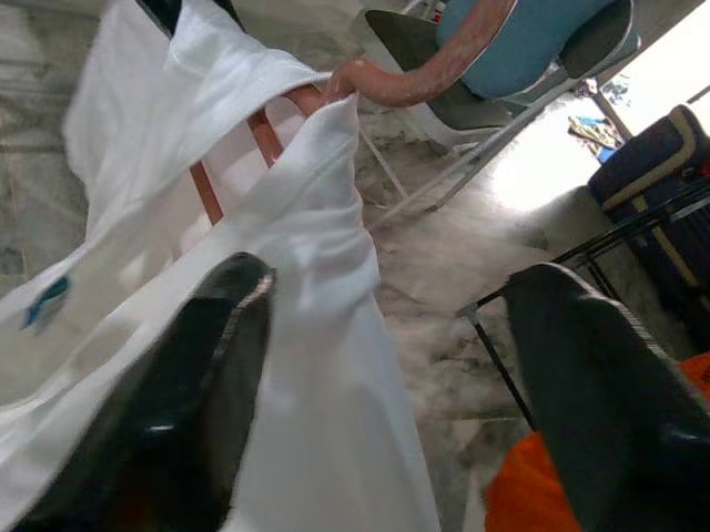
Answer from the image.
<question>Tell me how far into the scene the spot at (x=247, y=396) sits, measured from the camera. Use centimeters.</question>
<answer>I'd say 7.7 centimeters.</answer>
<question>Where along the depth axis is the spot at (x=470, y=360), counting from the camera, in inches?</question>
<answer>The spot at (x=470, y=360) sits about 45.3 inches away.</answer>
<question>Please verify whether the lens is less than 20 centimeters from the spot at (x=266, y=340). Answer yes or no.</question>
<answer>yes</answer>
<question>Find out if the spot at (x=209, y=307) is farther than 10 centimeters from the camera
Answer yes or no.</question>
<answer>no</answer>
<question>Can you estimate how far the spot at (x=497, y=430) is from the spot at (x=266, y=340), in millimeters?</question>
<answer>It's about 1129 millimeters.</answer>
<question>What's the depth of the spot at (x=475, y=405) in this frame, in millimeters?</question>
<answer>I'd say 1087 millimeters.</answer>
